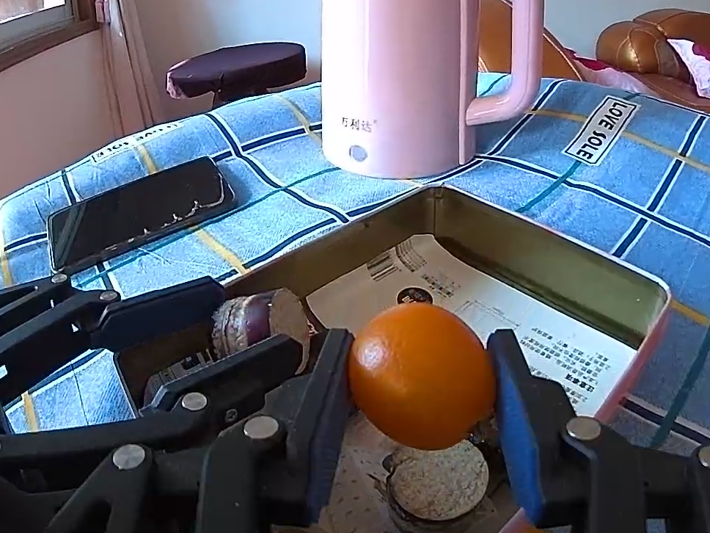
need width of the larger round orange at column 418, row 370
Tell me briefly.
Just about 3.3 centimetres.
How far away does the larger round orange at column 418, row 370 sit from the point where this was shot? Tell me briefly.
Roughly 9.9 centimetres.
